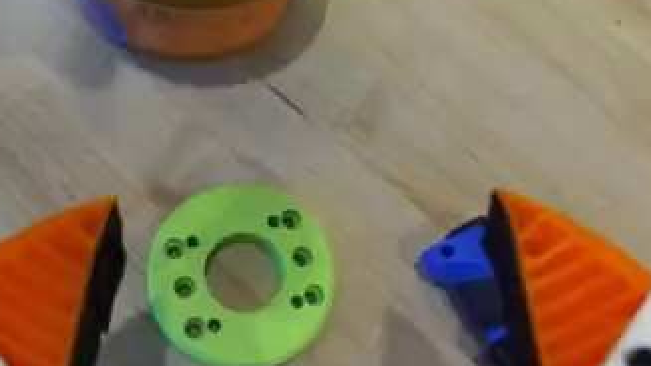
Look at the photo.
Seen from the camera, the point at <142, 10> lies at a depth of 0.319 m.
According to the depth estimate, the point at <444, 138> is 0.412 m from the camera.
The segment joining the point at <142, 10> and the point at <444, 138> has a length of 0.183 m.
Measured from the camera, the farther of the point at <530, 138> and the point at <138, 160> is the point at <530, 138>.
